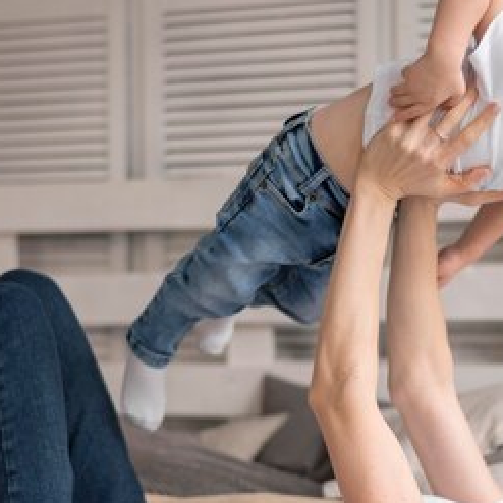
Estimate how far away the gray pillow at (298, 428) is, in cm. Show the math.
Opposite edges: (294, 382), (294, 474)
Physical size ≈ 18.8 cm
Size in the image = 474 − 382 = 92 px
Focal length ≈ 1420 px
Distance = focal length × physical size ÷ size in the image = 1420 × 18.8 ÷ 92 = 290.2 cm
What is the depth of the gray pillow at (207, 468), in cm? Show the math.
Opposite edges: (131, 459), (319, 483)
Physical size ≈ 35.3 cm
Size in the image = √((319 − 131)² + (483 − 459)²) = 190 px
Distance = focal length × physical size ÷ size in the image = 1420 × 35.3 ÷ 190 = 263.8 cm
